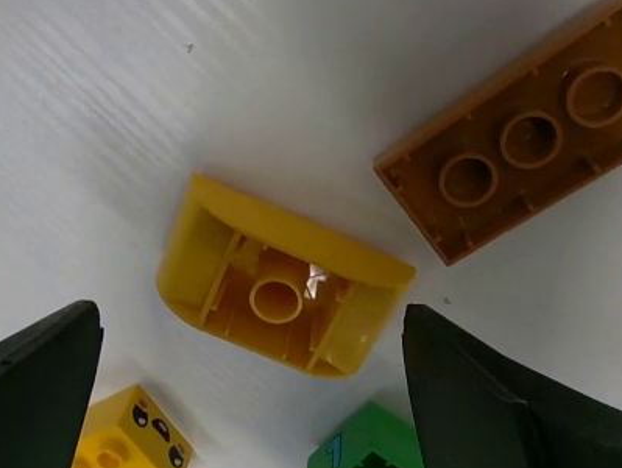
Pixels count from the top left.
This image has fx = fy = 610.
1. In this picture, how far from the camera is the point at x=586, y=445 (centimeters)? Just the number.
6.6
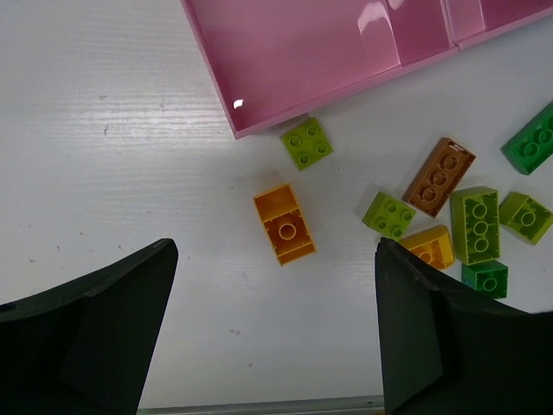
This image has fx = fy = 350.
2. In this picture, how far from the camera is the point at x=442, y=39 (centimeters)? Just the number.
21.8
